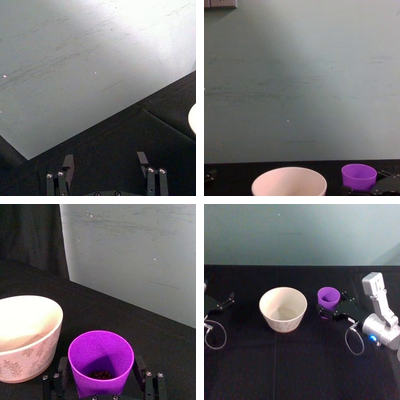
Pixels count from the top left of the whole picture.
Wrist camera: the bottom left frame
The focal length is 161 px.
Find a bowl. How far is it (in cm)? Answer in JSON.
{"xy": [13, 361], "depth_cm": 17.4}
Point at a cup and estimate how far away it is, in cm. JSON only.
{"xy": [100, 356], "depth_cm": 20.1}
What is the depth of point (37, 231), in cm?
78.8
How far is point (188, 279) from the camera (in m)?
0.565
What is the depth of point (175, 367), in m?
0.247
